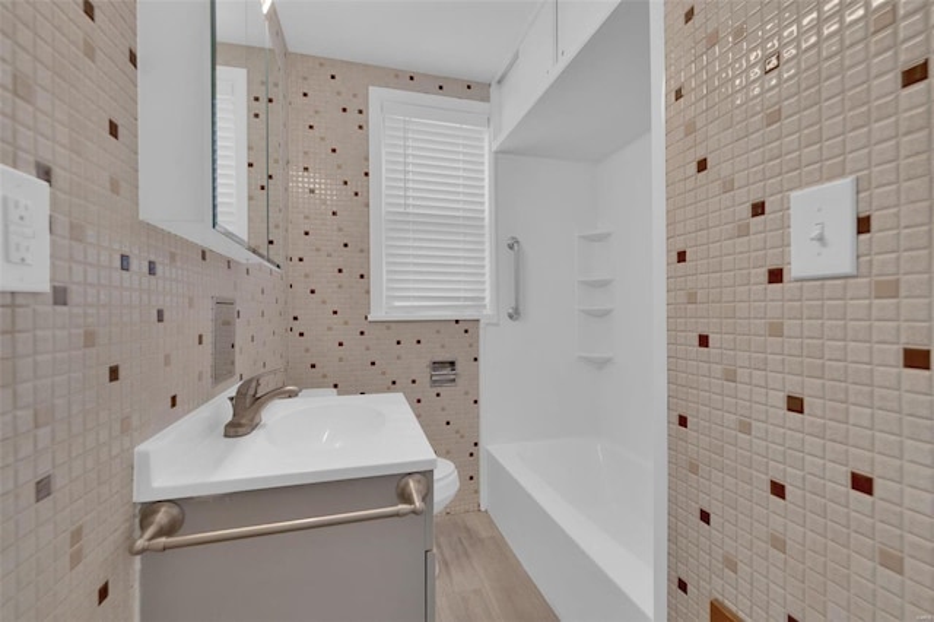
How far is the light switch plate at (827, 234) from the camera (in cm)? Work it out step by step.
Endpoints: (823, 183), (825, 278)
Real size ≈ 13.4 cm
Apparent size = √((825 - 823)² + (278 - 183)²) = 95 px
Focal length ≈ 430 px
Distance = focal length × real size / apparent size = 430 × 13.4 / 95 = 60.7 cm
